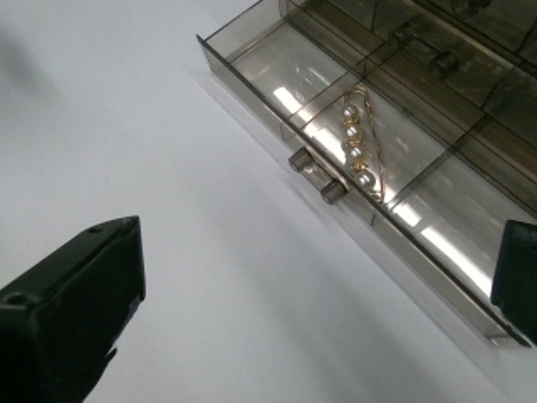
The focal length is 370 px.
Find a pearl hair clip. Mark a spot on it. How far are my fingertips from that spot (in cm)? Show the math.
Where the fingertips would meet: pixel (308, 222), depth ≈ 11.2 cm
Pearl hair clip: pixel (358, 155), depth ≈ 20.8 cm
Ahead = object depth - fingertip depth = 20.8 - 11.2 = 9.6 cm
Right of the fingertips ≈ 3.6 cm
Down from the fingertips ≈ -3.3 cm
Straight-line distance = √(ahead² + right² + down²) = √(9.6² + 3.6² + (-3.3)²) = 10.8 cm
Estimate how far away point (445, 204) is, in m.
0.190
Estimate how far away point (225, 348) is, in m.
0.175
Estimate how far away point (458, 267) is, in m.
0.178
